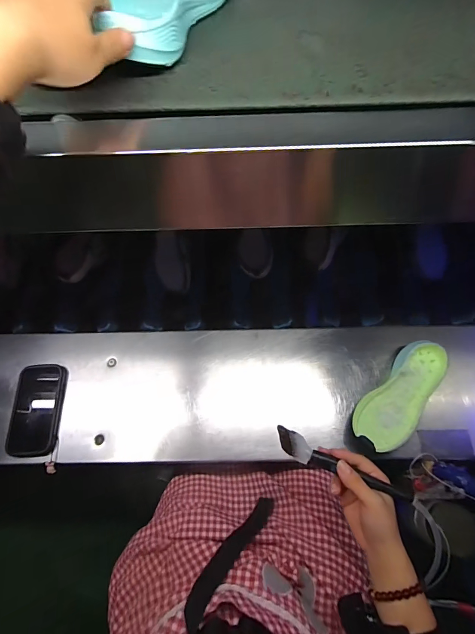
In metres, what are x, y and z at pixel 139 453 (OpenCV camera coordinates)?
(-0.172, 0.239, 0.571)

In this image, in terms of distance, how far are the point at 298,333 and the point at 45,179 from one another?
20.90 inches

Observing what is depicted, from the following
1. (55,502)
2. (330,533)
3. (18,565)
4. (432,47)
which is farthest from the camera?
(55,502)

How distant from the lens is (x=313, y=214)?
2.285 ft

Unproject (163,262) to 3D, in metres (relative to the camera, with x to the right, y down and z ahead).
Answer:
(-0.169, -0.125, 0.746)

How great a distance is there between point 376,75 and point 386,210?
1.363 feet

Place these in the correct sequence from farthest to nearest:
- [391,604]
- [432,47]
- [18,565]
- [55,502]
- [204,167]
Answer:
[55,502] → [18,565] → [204,167] → [391,604] → [432,47]

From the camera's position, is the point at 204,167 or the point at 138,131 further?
the point at 204,167

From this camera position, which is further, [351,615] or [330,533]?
[330,533]

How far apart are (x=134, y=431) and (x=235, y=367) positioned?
0.705ft

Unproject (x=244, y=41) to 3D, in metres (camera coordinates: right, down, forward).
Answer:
(0.007, -0.279, 0.330)

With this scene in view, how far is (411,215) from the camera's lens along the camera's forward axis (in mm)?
676

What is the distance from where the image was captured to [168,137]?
0.615 metres

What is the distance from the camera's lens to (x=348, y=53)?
0.313 metres

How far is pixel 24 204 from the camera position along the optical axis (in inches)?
21.88

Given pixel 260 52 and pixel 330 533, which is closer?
pixel 260 52

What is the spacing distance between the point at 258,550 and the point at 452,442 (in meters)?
0.364

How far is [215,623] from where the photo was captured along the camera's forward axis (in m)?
0.362

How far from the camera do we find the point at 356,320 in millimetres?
699

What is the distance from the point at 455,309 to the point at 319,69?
598mm

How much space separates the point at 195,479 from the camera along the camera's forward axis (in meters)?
0.601

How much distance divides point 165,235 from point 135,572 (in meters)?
0.623

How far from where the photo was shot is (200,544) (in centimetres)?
46.9
